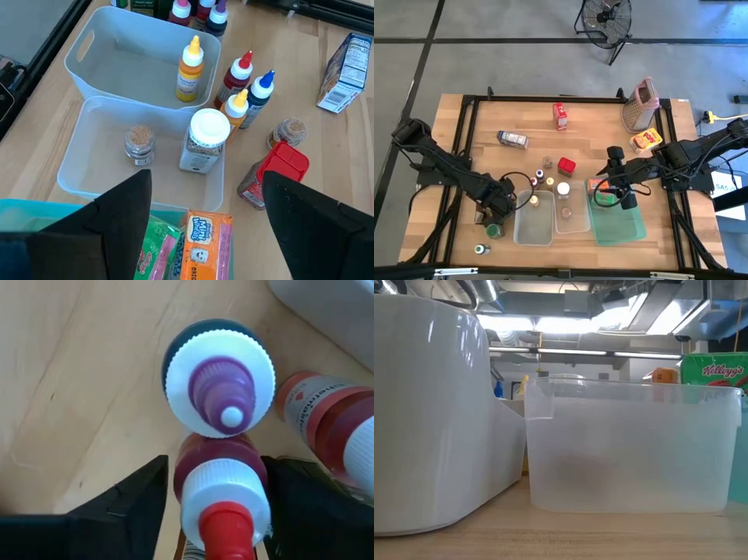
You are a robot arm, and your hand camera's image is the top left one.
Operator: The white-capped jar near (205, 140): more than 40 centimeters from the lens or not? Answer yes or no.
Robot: no
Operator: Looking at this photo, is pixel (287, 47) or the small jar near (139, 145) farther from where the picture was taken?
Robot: pixel (287, 47)
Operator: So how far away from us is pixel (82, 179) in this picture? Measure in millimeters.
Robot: 338
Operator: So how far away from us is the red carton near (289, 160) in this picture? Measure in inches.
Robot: 12.0
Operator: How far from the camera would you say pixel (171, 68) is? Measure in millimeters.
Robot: 443
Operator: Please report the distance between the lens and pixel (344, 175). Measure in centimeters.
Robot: 40.2
